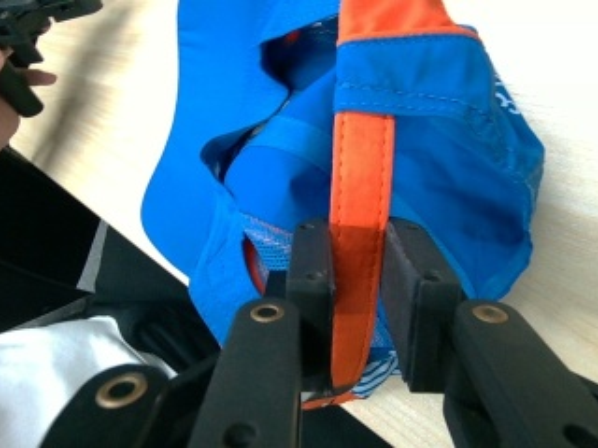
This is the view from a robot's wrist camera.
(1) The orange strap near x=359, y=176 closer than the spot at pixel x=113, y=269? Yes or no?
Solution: yes
